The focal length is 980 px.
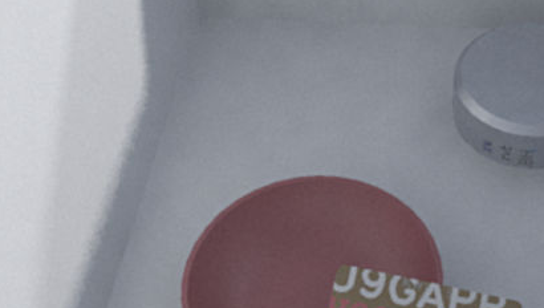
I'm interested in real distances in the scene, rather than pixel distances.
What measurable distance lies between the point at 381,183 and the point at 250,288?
9.5 centimetres

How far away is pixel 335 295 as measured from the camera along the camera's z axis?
0.45 m

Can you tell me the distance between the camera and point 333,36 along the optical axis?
2.002 ft

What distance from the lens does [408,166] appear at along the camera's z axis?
538 mm

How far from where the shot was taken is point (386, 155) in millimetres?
544

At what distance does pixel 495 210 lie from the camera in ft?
1.68

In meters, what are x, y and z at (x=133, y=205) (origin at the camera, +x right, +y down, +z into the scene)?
(-0.074, 0.027, 0.533)

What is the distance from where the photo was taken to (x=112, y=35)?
1.609 feet

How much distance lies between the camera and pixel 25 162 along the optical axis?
1.333 feet

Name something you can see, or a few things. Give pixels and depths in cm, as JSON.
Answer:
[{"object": "can", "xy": [531, 94], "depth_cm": 51.4}, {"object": "bowl", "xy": [289, 274], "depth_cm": 49.7}]

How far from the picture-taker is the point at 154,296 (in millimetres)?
504

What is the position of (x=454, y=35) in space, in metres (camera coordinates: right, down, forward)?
(0.112, -0.073, 0.599)
